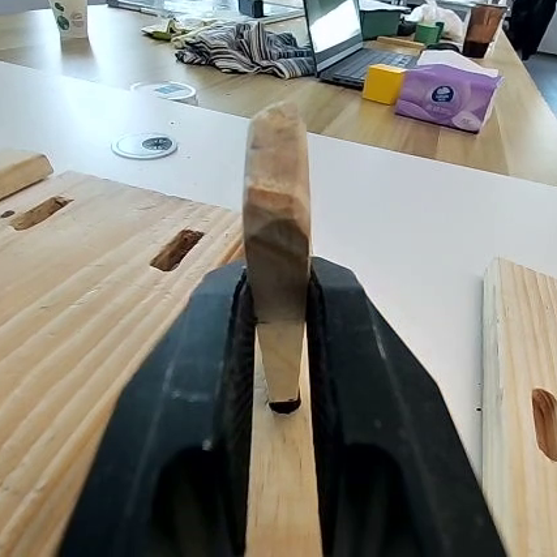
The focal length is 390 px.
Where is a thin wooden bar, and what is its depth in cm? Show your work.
Location: (279, 204)
Endpoints: (245, 258), (311, 258)
Size in pixels = 311 - 245 = 66 px
Physical size ≈ 1.3 cm
Depth = focal length * physical size / size in pixels = 390 * 1.3 / 66 = 7.7 cm
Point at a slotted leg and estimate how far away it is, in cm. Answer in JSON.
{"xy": [532, 376], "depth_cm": 17.2}
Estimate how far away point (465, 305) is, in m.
0.23
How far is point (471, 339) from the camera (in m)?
0.20
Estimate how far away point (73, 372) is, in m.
0.14
